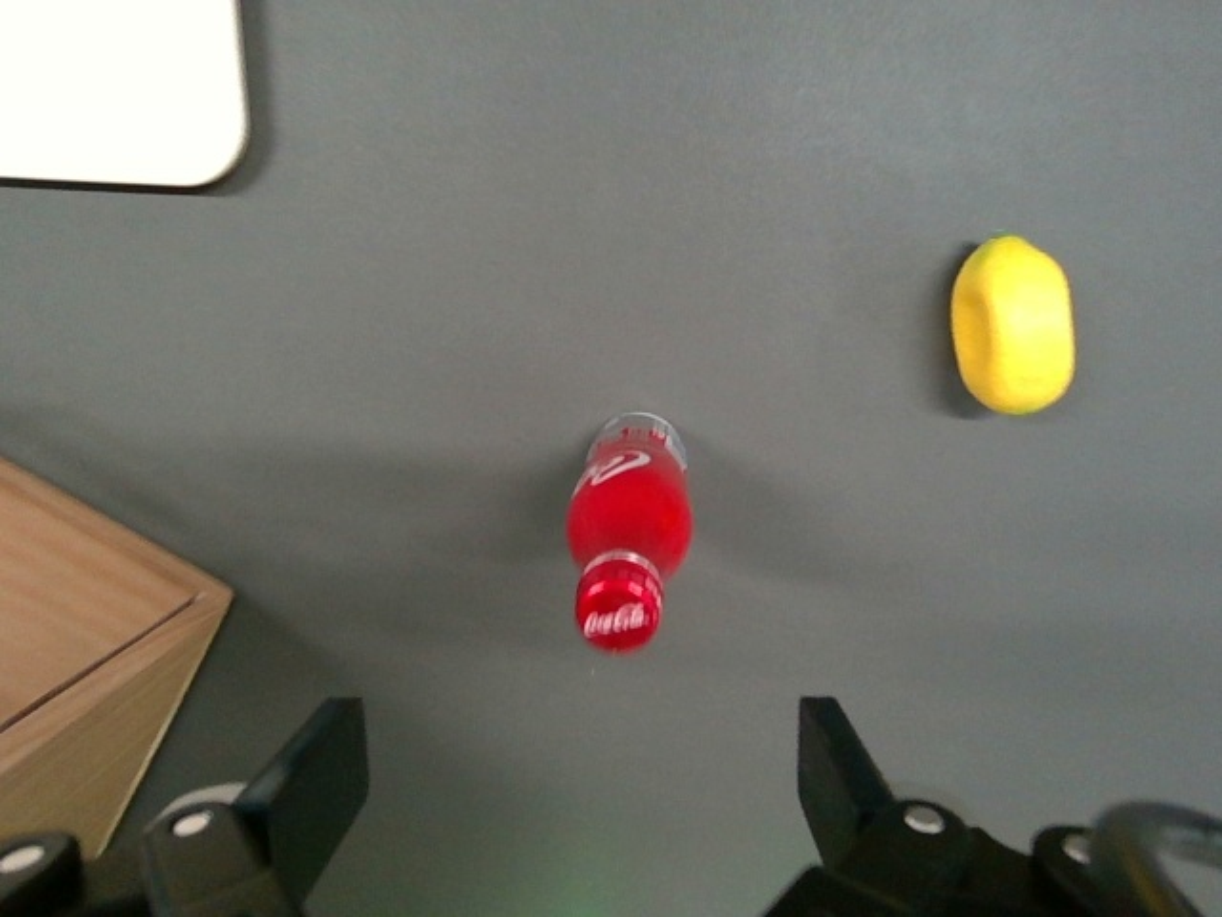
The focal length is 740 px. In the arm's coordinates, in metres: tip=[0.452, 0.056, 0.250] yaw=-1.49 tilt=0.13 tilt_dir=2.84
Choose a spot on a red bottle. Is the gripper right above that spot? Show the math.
Red bottle: pixel (631, 511)
Spot straight below the gripper: (604, 554)
Offset right in the image ~ 0.008 m
Offset up in the image ~ 0.003 m
Image right, in the arm's axes = (cos(yaw), sin(yaw)) = (cos(-1.49), sin(-1.49)) = (0.081, -0.997)
Image up, in the arm's axes = (-sin(yaw), cos(yaw)) = (0.997, 0.081)
Move = offset right * image right + offset up * image up = 0.008 * (0.081, -0.997) + 0.003 * (0.997, 0.081) = (0.004, -0.008) m
Goal = tip + move = (0.452, 0.056) + (0.004, -0.008) = (0.456, 0.048) m
Length of the move = sqrt(0.004**2 + (-0.008)**2) = 0.009 m
Lined up (within 0.02 m)? 0.009 < 0.02, so yes
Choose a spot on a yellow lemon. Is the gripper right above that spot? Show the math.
Yellow lemon: pixel (1012, 310)
Spot straight below the gripper: (604, 554)
Offset right in the image ~ 0.179 m
Offset up in the image ~ 0.069 m
Image right, in the arm's axes = (cos(yaw), sin(yaw)) = (cos(-1.49), sin(-1.49)) = (0.081, -0.997)
Image up, in the arm's axes = (-sin(yaw), cos(yaw)) = (0.997, 0.081)
Move = offset right * image right + offset up * image up = 0.179 * (0.081, -0.997) + 0.069 * (0.997, 0.081) = (0.083, -0.173) m
Goal = tip + move = (0.452, 0.056) + (0.083, -0.173) = (0.535, -0.117) m
Length of the move = sqrt(0.083**2 + (-0.173)**2) = 0.192 m
Lined up (within 0.02 m)? 0.192 >= 0.02, so no
